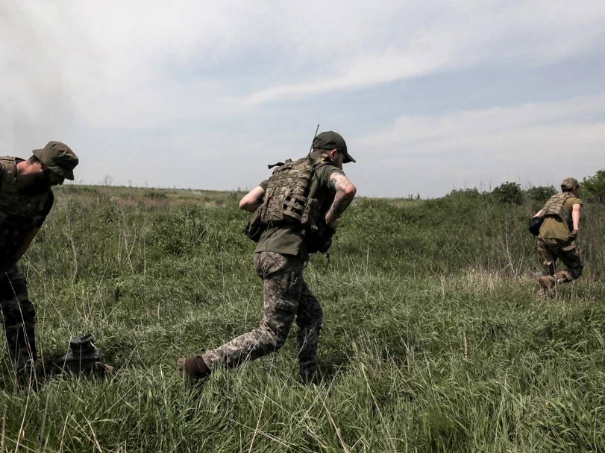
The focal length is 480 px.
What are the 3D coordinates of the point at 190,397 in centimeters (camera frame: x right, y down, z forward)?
(-60, 91, 258)

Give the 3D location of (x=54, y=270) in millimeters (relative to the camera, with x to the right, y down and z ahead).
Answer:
(-3503, 627, 6871)

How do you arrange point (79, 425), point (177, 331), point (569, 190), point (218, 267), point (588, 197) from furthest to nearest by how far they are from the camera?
point (588, 197)
point (218, 267)
point (569, 190)
point (177, 331)
point (79, 425)

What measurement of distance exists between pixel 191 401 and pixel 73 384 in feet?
2.15

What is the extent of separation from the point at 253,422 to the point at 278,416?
0.13 m

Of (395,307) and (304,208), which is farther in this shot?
(395,307)

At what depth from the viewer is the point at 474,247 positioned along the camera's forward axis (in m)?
11.0

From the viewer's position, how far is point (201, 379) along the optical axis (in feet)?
9.40

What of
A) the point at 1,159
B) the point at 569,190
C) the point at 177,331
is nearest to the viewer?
the point at 1,159

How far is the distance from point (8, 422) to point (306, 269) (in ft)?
17.6

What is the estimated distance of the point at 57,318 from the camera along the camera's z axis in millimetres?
4830

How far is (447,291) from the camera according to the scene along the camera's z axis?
5.48m

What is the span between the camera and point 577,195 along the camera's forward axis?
6737mm

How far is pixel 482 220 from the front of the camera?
11784 millimetres

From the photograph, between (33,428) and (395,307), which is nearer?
(33,428)

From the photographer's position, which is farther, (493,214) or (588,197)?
(588,197)

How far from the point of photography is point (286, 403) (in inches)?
102

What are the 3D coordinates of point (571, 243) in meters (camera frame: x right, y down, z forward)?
(3.66, 0.23, 6.45)

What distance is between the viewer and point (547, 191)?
57.7 feet

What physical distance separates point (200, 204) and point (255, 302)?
9.61 m

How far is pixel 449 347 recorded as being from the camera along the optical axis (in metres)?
3.77

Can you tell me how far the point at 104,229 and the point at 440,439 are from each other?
7.87 meters

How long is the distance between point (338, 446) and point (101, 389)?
4.14ft
